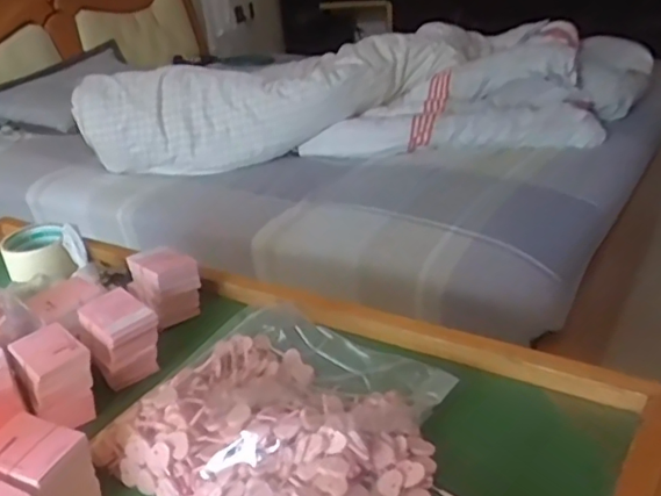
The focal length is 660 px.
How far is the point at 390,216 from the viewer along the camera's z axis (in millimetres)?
1199

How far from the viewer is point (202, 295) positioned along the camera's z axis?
2.335 ft

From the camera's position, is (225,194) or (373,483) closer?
(373,483)

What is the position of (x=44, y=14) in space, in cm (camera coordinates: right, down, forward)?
(-91.1, -74.7, 204.9)

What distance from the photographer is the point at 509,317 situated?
109.3cm

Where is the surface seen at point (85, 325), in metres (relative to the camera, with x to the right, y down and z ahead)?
(-0.221, 0.070, 0.577)

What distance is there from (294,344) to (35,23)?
187.8 centimetres

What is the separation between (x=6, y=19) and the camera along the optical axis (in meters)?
1.950

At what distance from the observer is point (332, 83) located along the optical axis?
1.439 m

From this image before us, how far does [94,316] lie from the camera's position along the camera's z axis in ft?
1.892

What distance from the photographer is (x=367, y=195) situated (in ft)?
4.906

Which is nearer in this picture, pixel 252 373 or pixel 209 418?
pixel 209 418

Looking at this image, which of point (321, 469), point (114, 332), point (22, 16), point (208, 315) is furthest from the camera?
point (22, 16)

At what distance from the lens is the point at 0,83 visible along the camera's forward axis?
194.5cm

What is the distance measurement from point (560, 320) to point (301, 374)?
62.7 centimetres

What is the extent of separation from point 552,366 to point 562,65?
1.044 metres

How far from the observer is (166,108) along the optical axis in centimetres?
145.3

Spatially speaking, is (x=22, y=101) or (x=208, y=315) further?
(x=22, y=101)

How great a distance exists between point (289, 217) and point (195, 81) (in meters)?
0.417

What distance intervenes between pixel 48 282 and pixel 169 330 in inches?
5.61

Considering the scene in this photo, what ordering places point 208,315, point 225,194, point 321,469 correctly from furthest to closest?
point 225,194, point 208,315, point 321,469

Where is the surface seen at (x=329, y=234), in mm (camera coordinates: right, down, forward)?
(-4, -26, 1264)

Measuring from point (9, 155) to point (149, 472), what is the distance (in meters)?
1.535
